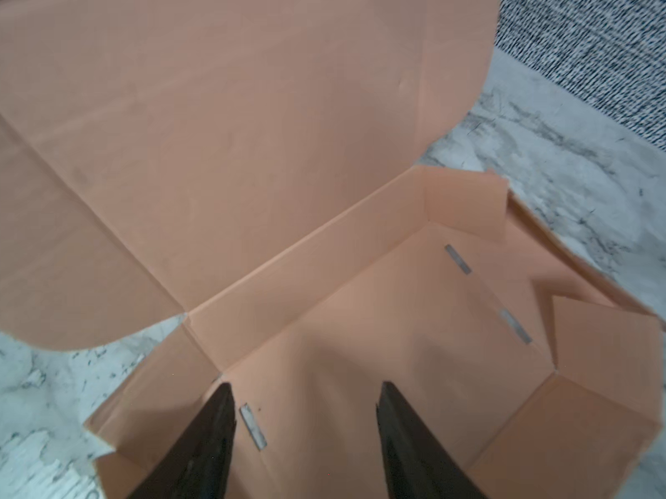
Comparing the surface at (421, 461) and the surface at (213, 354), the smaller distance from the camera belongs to the surface at (421, 461).
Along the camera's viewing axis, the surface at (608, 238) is 235 mm out.
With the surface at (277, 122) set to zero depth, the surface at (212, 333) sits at 41 mm.
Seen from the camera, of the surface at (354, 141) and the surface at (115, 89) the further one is the surface at (354, 141).
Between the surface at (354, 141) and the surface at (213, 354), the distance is 116 mm.
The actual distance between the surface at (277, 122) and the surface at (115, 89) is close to 44 mm.
